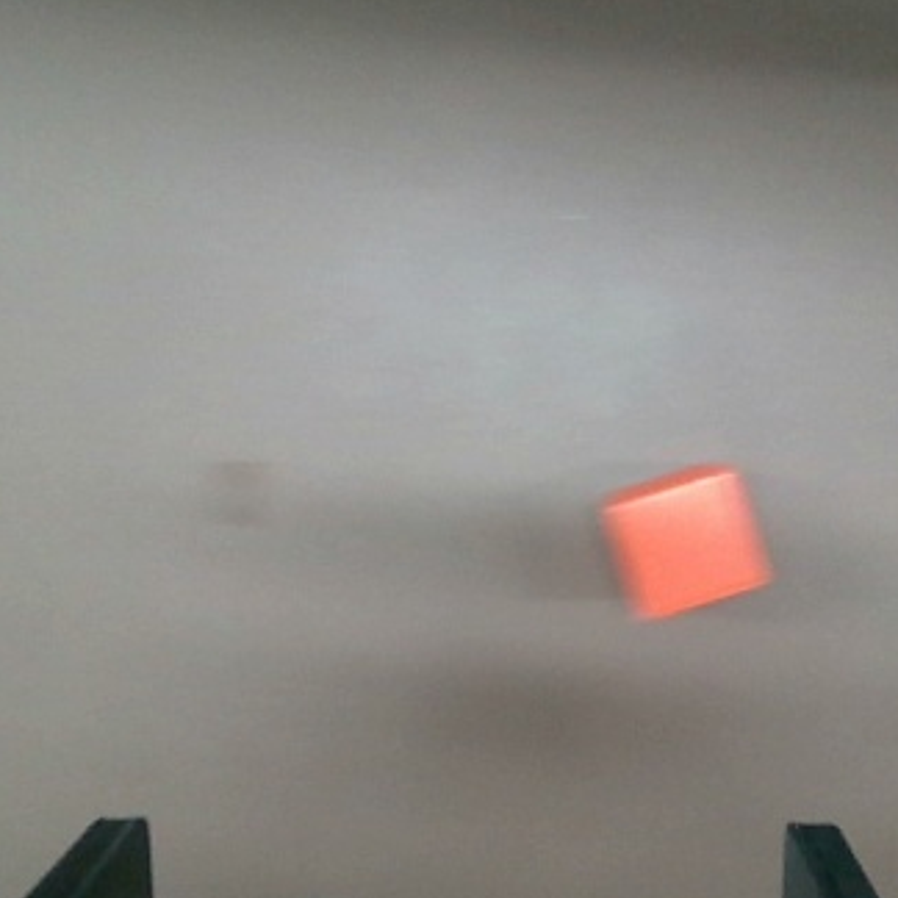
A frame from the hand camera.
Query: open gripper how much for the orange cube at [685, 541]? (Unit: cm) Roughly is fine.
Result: 6 centimetres
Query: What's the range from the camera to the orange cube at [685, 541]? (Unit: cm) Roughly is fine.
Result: 43 centimetres
